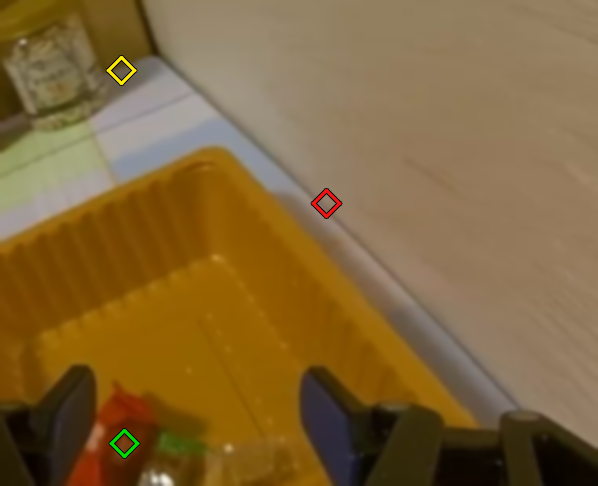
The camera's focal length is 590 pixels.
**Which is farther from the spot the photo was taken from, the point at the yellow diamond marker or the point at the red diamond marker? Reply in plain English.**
From the camera's viewpoint, the farther of the point at the yellow diamond marker and the point at the red diamond marker is the point at the yellow diamond marker.

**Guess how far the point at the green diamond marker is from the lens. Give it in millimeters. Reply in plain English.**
The z-distance from the camera to the point at the green diamond marker is 262 millimetres.

